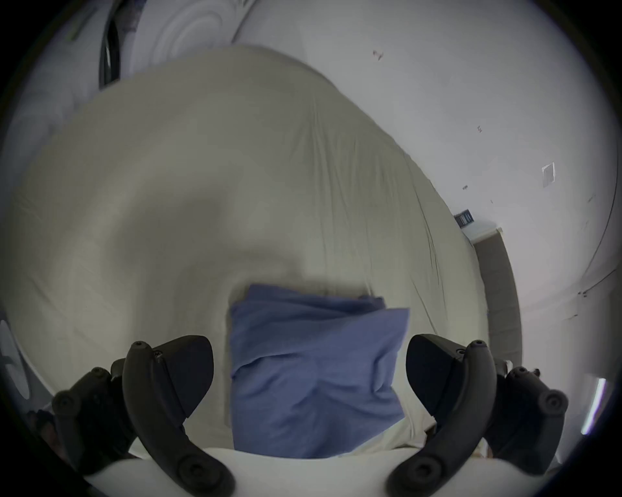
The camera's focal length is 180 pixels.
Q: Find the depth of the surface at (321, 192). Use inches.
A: 10.8 inches
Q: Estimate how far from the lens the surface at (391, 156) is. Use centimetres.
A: 56.6 centimetres
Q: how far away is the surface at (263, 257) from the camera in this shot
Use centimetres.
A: 19.0 centimetres
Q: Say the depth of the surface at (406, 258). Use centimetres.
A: 33.6 centimetres
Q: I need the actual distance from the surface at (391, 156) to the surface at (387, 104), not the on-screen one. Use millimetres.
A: 420 millimetres
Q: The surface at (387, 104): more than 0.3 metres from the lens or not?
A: yes
